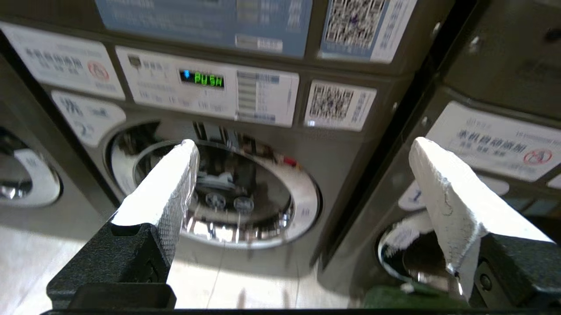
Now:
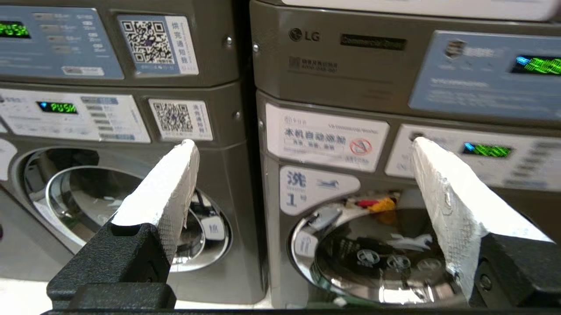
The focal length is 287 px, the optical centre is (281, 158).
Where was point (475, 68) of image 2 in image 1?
out of view
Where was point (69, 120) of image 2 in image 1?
[208, 93]
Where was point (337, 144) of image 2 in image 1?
[511, 152]
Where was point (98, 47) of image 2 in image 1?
[294, 19]
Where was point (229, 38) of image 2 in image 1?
[435, 28]
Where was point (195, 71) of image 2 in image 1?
[388, 60]
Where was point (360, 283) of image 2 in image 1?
[437, 275]
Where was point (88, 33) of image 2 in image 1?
[291, 3]
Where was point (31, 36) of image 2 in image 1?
[219, 0]
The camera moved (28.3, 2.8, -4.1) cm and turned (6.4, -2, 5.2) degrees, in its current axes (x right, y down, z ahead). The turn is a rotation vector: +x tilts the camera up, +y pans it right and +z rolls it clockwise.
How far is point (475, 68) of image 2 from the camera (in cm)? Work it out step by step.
Match in image 1: out of view, so can't triangulate
Estimated depth ≈ 34.3 cm
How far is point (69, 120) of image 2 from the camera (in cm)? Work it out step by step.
Match in image 1: (208, 93)
Lens distortion: small
Without the rotation = (208, 93) rotated by (-6.4, 2, -5.2) degrees = (216, 133)
Disparity in x = 216 − 69 = 147 px
Pixels from centre = 216 − 281 = -65 px
Depth = (focal length × move right − pixels from centre × move ahead) / disparity = (287 × 28.3 − (-65) × (-4.1)) / 147 = (8122.1 − 266.5) / 147 = 7855.6 / 147 = 53.4 cm
